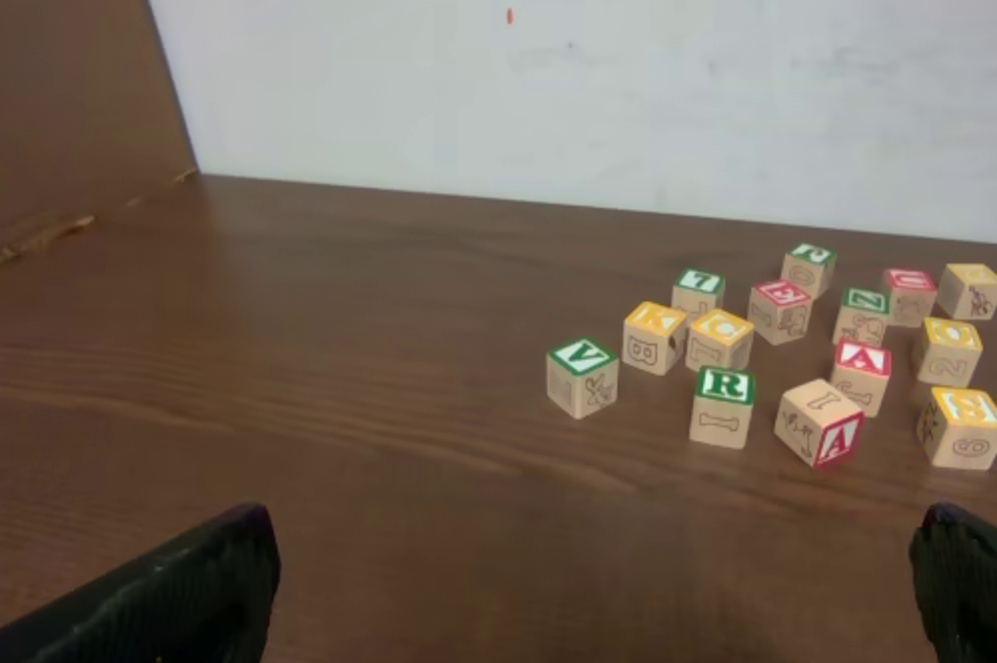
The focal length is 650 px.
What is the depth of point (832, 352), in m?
0.424
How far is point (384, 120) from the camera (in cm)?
62.7
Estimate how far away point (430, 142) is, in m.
0.630
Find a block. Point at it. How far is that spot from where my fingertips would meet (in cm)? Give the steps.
Where the fingertips would meet: pixel (583, 542), depth ≈ 9.5 cm
Block: pixel (822, 422), depth ≈ 32.1 cm
Forward = object depth - fingertip depth = 32.1 - 9.5 = 22.6 cm
Right of the fingertips ≈ 11.6 cm
Down from the fingertips ≈ 2.1 cm
Straight-line distance = sqrt(forward^2 + right^2 + down^2) = sqrt(22.6^2 + 11.6^2 + 2.1^2) = 25.5 cm
